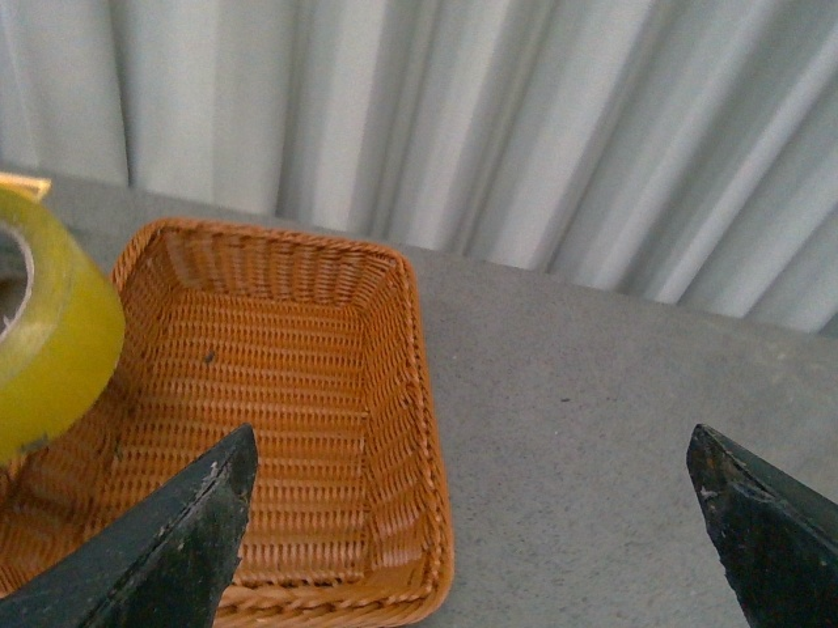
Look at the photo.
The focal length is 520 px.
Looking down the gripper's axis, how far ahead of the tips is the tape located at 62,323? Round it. 0.09 m
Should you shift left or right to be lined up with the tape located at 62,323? left
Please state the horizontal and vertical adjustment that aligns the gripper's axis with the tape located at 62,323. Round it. 0.15 m to the left; 0.03 m down
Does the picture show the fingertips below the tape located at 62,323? yes
